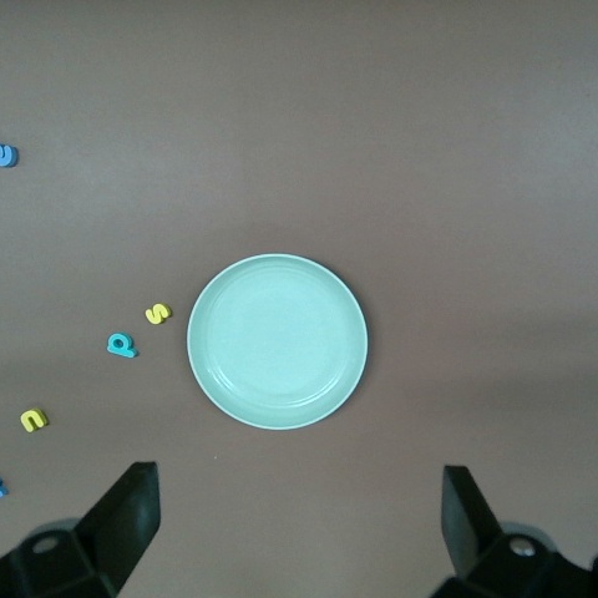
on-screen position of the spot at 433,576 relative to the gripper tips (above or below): below
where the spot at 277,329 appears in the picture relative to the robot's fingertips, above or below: above
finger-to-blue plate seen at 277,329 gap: 39.1 cm
